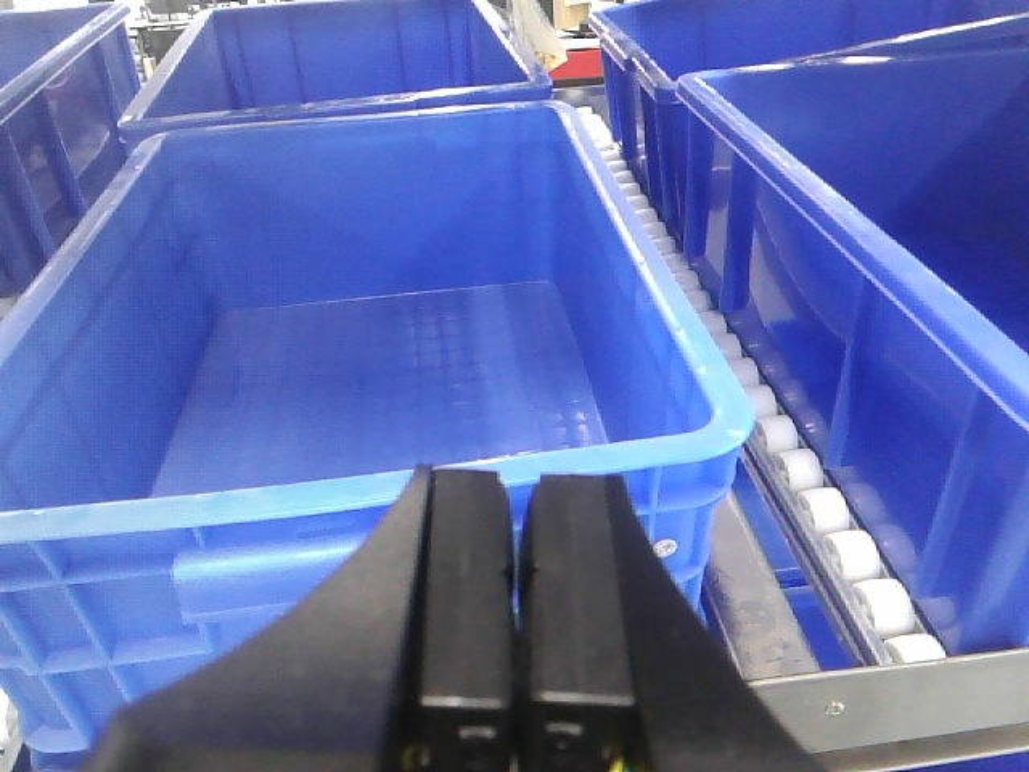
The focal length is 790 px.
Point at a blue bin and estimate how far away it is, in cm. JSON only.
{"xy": [348, 57], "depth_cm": 105.3}
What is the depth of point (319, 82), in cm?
106.6
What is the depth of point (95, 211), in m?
0.481
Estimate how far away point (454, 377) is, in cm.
58.7
